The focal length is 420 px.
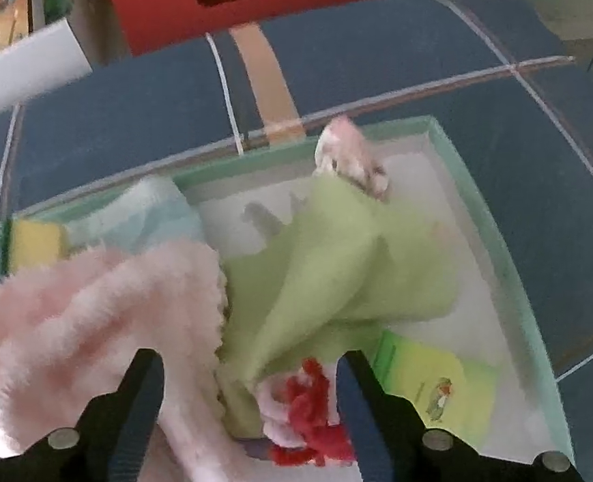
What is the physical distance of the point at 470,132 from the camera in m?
0.27

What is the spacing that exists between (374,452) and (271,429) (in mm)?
78

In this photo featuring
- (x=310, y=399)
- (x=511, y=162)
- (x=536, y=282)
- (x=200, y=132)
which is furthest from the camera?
(x=200, y=132)

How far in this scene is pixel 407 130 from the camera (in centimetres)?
24.6

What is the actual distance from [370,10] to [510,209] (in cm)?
23.7

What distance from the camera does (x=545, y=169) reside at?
0.834ft

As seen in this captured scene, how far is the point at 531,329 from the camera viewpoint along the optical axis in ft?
0.60

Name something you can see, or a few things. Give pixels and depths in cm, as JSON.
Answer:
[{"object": "sock", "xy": [102, 334], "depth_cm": 13.6}, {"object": "light green cloth", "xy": [334, 259], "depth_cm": 17.5}]

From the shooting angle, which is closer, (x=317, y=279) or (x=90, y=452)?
(x=90, y=452)

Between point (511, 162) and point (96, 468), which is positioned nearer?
point (96, 468)

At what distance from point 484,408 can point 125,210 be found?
0.21m

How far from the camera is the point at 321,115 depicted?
0.947 ft

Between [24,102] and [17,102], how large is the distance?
5.2 centimetres

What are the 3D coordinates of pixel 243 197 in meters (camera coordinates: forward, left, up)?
(0.255, 0.032, 0.027)

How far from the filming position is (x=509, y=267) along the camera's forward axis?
199 mm

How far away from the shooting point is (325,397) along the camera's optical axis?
0.457ft

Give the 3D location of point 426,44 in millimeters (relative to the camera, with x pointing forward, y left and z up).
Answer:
(323, -117, 168)

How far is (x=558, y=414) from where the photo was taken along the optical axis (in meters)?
0.17
